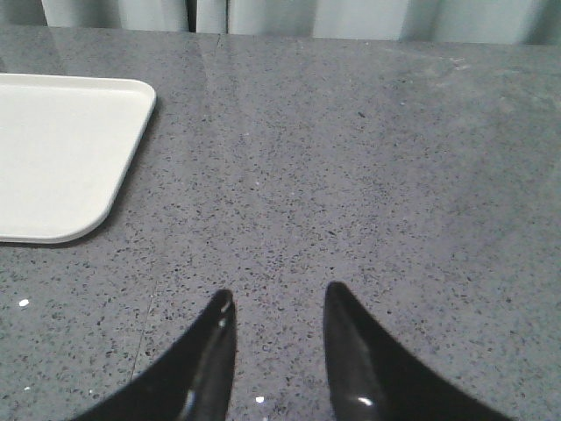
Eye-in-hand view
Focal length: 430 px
What's the depth of pixel x=265, y=403 in this frame, in inches? Leave out the unit. Answer: 9
Which has the larger depth value, pixel x=89, y=90 or pixel x=450, y=353? Answer: pixel x=89, y=90
Depth estimate for pixel x=490, y=125, please. (in inches) Leave out the unit. Answer: 17
please estimate depth for pixel x=196, y=110
(in inches) Leave out the unit. Answer: 17
Give an estimate of the distance between pixel x=464, y=364 and pixel x=265, y=403. (in inches) Leave out the unit. Answer: 5
I'd like the distance from the camera to pixel x=464, y=364. (in inches) Leave out the unit. Answer: 10
What distance separates pixel x=490, y=125 from pixel x=450, y=353, in inches? Leave out the unit. Answer: 11
